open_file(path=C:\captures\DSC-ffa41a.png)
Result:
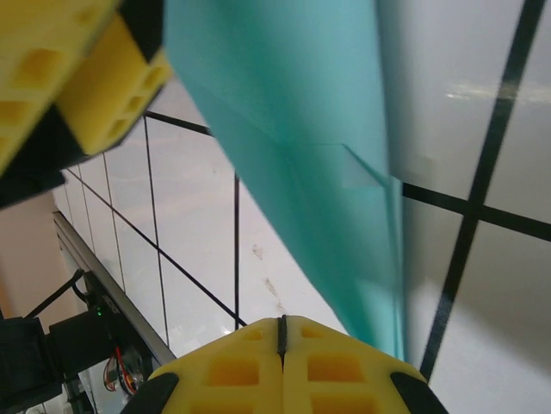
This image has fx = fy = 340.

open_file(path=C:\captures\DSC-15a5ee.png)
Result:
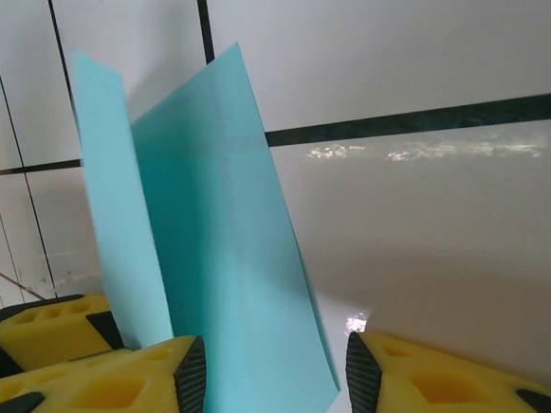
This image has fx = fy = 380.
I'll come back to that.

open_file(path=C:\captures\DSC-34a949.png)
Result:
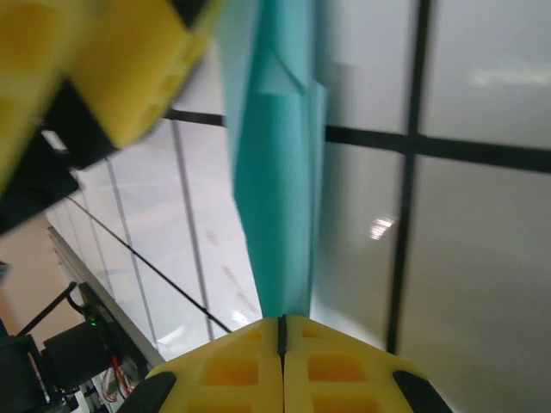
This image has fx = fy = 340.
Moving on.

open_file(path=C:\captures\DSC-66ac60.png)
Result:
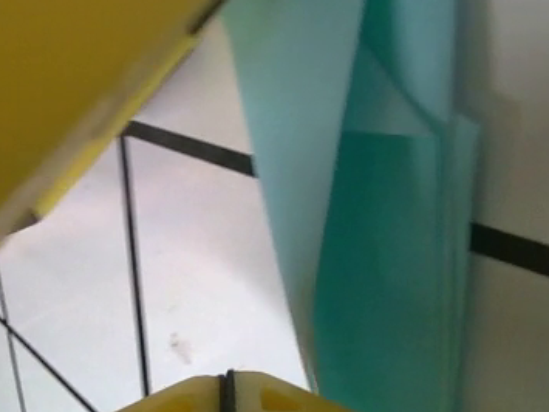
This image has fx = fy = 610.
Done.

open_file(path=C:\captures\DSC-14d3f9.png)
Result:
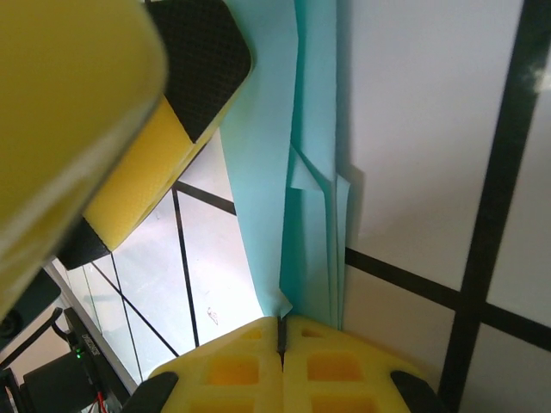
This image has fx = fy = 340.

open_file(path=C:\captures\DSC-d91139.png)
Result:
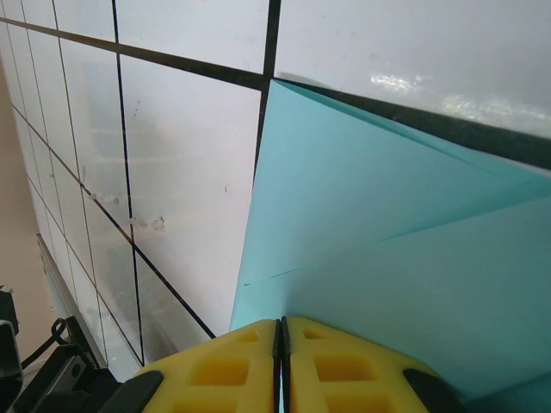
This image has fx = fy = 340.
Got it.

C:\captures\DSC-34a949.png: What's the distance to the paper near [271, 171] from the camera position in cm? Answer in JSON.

{"result_cm": 8.9}

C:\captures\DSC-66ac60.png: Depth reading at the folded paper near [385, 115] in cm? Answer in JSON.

{"result_cm": 8.1}

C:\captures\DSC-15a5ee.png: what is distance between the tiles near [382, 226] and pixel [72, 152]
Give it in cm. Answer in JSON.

{"result_cm": 16.3}

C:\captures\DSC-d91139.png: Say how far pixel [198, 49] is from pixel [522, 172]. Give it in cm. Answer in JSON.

{"result_cm": 8.9}

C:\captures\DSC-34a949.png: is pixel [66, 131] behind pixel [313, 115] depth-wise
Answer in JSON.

{"result": true}

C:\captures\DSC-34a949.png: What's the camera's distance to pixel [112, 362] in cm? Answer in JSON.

{"result_cm": 38.0}

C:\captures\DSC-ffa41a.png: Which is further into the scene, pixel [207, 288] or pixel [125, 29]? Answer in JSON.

{"result": "pixel [207, 288]"}

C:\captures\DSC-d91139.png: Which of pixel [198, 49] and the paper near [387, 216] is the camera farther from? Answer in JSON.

{"result": "pixel [198, 49]"}

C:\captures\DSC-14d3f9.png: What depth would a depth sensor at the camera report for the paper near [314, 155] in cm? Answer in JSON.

{"result_cm": 6.8}

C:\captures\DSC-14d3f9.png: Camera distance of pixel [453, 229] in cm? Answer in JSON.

{"result_cm": 5.5}

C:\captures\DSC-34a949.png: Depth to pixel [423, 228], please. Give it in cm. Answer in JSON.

{"result_cm": 7.2}

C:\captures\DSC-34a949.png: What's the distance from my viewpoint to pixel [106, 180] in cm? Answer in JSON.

{"result_cm": 23.6}

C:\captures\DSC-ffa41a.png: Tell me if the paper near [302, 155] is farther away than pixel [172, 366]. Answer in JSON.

{"result": true}

